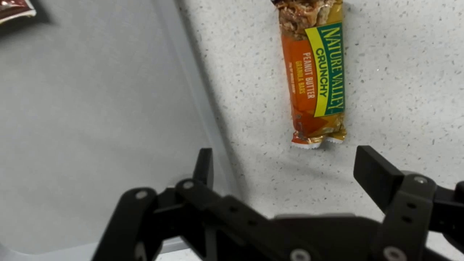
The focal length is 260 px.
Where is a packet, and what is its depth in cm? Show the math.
Pixel: (310, 17)
Edge pixels: (287, 74), (343, 72)
Size in the image = sqrt((343 - 287)^2 + (74 - 72)^2) = 56 px
Physical size: about 4.0 cm
Depth = focal length * physical size / size in the image = 260 * 4.0 / 56 = 18.6 cm
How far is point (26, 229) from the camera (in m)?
0.292
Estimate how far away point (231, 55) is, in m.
0.215
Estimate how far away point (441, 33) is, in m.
0.204
